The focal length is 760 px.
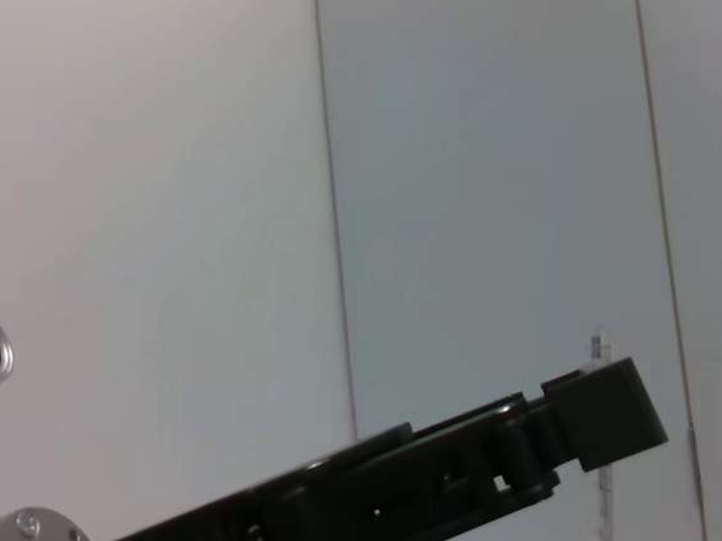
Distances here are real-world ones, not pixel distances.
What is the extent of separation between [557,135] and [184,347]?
41.6cm

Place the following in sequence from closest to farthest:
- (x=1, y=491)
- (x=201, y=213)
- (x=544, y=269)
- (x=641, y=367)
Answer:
(x=641, y=367) → (x=544, y=269) → (x=1, y=491) → (x=201, y=213)

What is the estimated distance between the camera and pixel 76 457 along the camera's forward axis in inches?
28.15

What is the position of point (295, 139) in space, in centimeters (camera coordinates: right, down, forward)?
(-7.2, -14.5, 85.1)

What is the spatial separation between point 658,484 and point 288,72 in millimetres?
577

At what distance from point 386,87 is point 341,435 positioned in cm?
37.0

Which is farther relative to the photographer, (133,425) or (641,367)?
(133,425)

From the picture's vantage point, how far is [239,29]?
84.0 cm

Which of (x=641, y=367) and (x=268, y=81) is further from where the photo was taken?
(x=268, y=81)

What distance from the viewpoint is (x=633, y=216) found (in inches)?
20.68

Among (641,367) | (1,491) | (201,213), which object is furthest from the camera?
(201,213)

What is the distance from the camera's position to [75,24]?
2.505 feet

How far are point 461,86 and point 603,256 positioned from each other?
0.216 m

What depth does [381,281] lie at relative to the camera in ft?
2.556

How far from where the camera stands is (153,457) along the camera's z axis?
2.437ft

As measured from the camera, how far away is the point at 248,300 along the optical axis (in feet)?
2.634

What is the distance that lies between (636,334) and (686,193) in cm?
10.1

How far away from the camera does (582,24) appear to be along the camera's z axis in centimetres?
56.1

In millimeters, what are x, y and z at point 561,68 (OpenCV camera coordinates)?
(151, -152, 578)

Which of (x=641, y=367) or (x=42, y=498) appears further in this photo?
(x=42, y=498)

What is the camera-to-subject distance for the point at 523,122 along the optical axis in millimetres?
611

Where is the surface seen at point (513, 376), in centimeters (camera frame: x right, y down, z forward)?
(12.5, 8.7, 62.3)

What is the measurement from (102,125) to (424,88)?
315 mm
